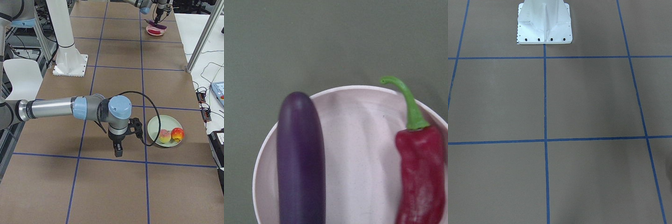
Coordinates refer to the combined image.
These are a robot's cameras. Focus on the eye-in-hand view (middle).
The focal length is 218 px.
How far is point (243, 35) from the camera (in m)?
0.232
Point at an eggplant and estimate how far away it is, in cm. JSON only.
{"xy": [301, 158], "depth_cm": 17.7}
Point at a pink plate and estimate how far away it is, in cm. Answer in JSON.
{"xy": [361, 154], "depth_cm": 21.7}
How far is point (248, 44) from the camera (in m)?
0.232
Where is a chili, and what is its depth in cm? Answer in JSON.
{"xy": [420, 173], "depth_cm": 18.9}
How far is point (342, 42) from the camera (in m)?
0.219
